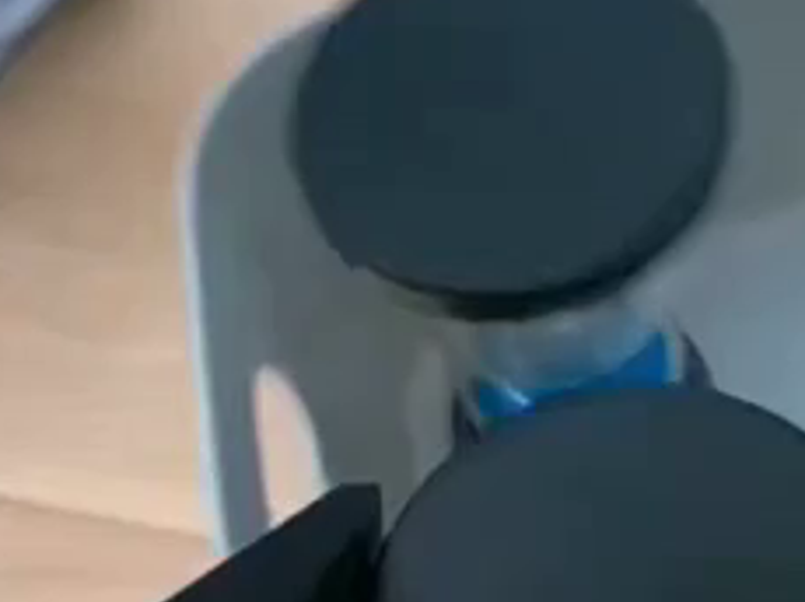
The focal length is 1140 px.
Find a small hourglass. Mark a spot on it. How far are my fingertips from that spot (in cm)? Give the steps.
Where the fingertips would meet: at (644, 540), depth ≈ 10.9 cm
Small hourglass: at (516, 78), depth ≈ 11.7 cm
Forward = object depth - fingertip depth = 11.7 - 10.9 = 0.8 cm
Right of the fingertips ≈ -1.2 cm
Down from the fingertips ≈ -4.6 cm
Distance = √(forward² + right² + down²) = √(0.8² + (-1.2)² + (-4.6)²) = 4.8 cm
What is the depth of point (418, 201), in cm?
11.3
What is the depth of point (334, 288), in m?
0.179
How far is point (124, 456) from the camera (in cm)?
22.1
